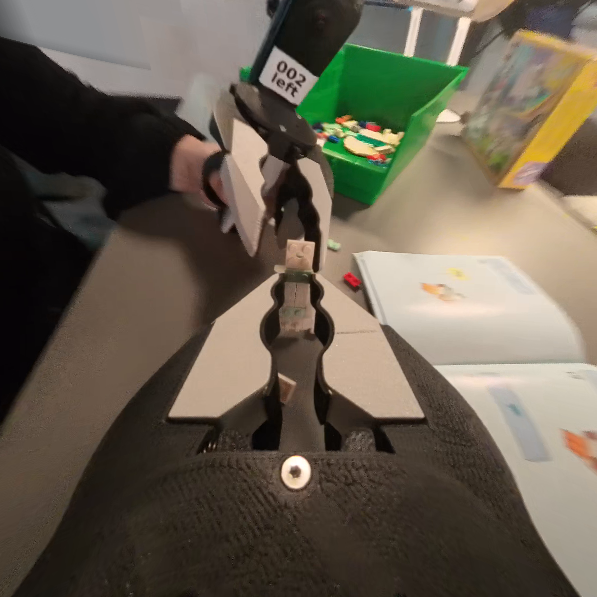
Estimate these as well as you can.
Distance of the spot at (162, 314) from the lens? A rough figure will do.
~0.20 meters

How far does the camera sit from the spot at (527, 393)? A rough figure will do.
~0.18 meters

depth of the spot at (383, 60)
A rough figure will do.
~0.42 meters

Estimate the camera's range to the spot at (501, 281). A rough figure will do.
~0.25 meters

